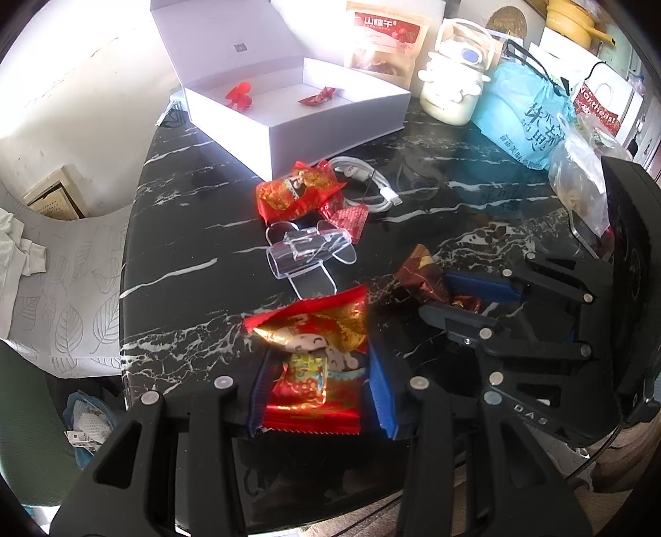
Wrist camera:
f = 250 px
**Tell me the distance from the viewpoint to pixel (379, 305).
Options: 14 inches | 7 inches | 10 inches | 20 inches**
7 inches

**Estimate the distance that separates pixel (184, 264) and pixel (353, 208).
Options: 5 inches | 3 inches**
5 inches

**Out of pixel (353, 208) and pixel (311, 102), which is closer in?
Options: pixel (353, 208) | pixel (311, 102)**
pixel (353, 208)

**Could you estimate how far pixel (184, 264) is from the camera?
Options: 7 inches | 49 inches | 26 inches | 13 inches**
7 inches

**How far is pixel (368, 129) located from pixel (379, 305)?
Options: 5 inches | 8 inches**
8 inches

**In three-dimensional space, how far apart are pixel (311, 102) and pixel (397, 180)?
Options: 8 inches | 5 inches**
8 inches

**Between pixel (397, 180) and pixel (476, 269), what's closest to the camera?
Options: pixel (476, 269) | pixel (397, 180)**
pixel (476, 269)

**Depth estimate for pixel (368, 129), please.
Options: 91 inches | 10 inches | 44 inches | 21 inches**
10 inches

